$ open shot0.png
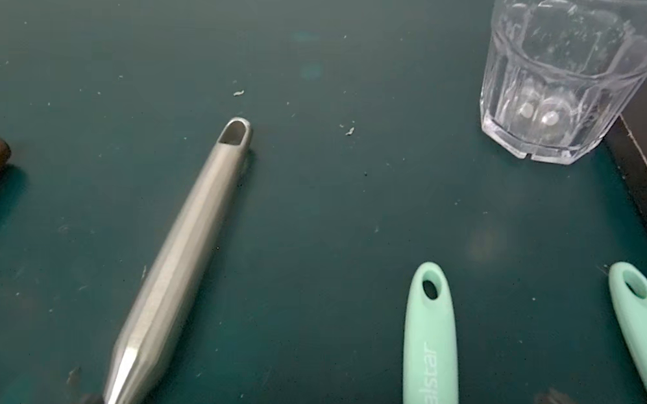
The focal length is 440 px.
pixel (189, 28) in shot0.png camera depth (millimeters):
332
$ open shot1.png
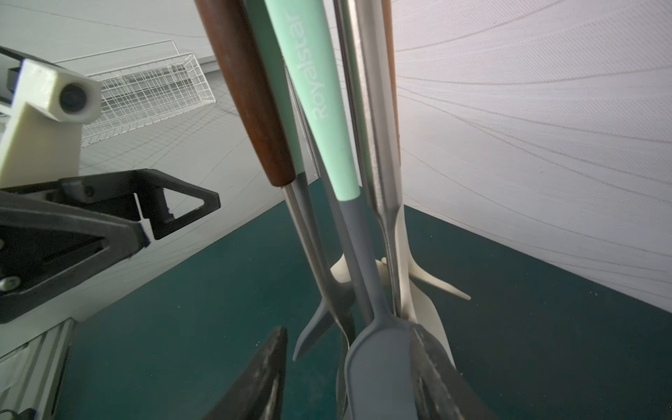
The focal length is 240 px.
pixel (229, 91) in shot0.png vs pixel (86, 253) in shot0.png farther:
pixel (229, 91) in shot0.png
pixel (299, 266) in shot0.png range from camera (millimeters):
201
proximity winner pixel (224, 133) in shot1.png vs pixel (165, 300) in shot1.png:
pixel (165, 300) in shot1.png
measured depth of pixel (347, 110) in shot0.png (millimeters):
273
